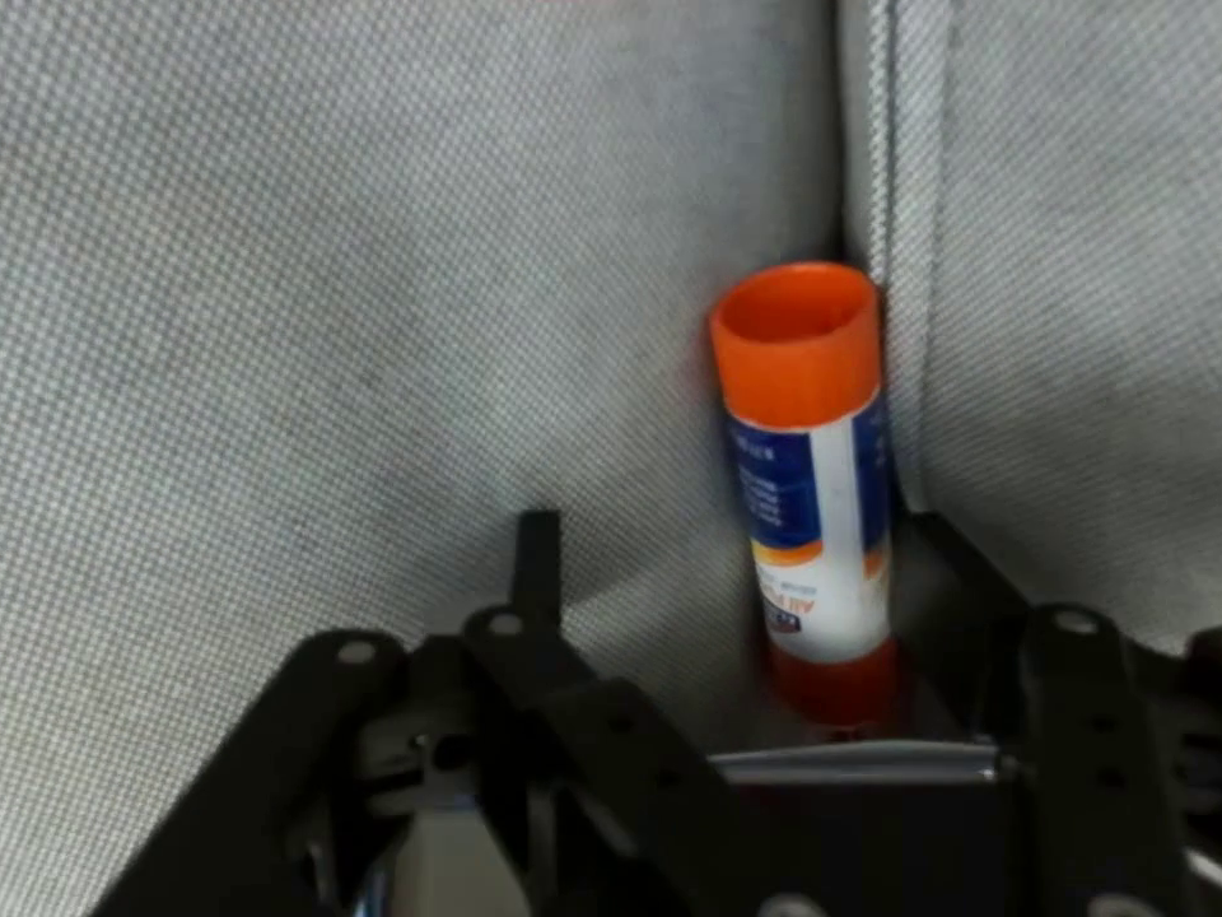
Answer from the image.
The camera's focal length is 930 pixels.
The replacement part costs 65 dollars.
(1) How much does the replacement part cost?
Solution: The replacement part costs 65 dollars.
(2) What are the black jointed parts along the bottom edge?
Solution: Gripper fingers
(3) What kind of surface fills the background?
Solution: Gray woven fabric
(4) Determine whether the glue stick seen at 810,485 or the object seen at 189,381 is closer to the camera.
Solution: the object seen at 189,381
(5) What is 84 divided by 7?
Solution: 84 divided by 7 is 12.
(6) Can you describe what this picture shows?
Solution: A glue stick with an orange cap and a blue and white label stands against gray woven fabric, with a black gripper at the bottom of the view.
